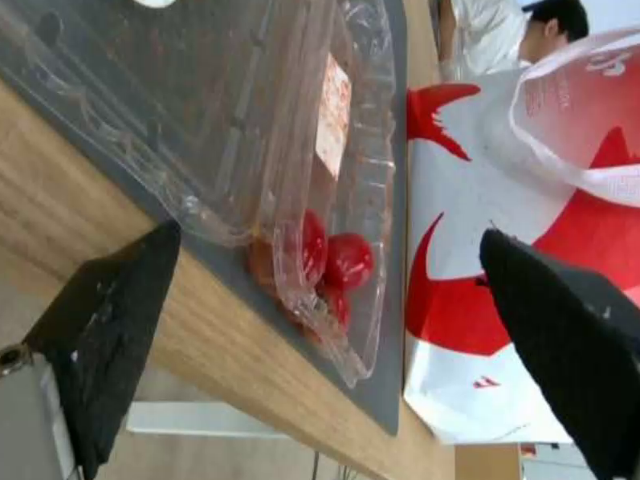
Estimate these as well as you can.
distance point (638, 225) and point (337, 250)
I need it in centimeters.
Just about 25.0 centimeters.

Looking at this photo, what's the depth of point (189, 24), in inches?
5.3 inches from the camera.

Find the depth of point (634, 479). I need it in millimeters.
It's about 80 millimeters away.

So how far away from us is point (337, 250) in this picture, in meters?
It's about 0.195 meters away.

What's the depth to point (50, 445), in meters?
It's roughly 0.061 meters from the lens.

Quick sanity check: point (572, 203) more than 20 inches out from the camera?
No

